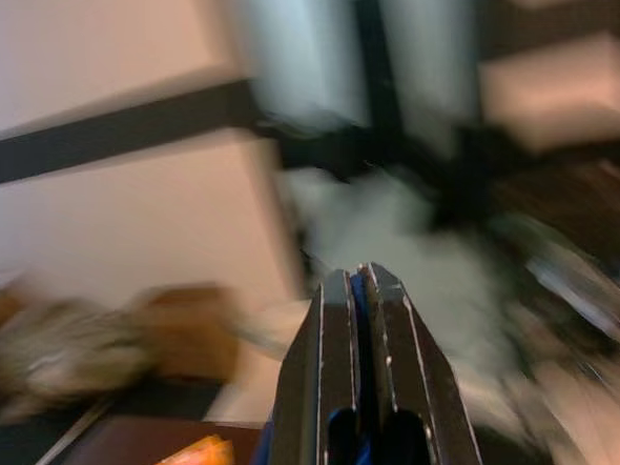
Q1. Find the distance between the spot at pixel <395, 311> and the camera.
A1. The estimated depth of the spot at pixel <395, 311> from the camera is 81 mm.

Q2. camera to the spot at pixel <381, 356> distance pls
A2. From the viewpoint of this photo, the spot at pixel <381, 356> is 73 mm away.

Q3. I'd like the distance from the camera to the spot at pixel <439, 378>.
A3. The spot at pixel <439, 378> appears at a camera distance of 70 mm.

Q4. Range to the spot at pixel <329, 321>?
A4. Relative to the camera, the spot at pixel <329, 321> sits at a depth of 81 mm.

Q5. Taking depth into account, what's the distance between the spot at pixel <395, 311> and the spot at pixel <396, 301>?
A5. The segment joining the spot at pixel <395, 311> and the spot at pixel <396, 301> has a length of 3 mm.

